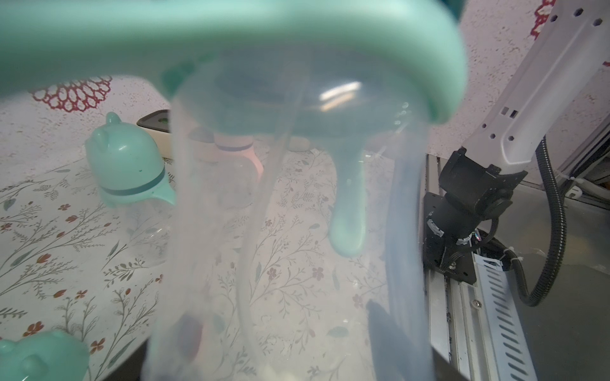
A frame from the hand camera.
The camera is separated from pixel (491,127) by 26.7 cm.
When pixel (488,300) and the capped mint bottle located at (130,167) are compared by camera distance, the farther is pixel (488,300).
Pixel (236,332) is at a depth of 27.0 cm.
Pixel (488,300) and the capped mint bottle located at (130,167) are 48.5 cm apart.
From the viewpoint of this photo, pixel (472,160) is 29.1 cm away.
The depth gap between pixel (466,296) and the farther pixel (476,46) is 17.3 cm.
Pixel (518,60) is at a depth of 47.8 cm.
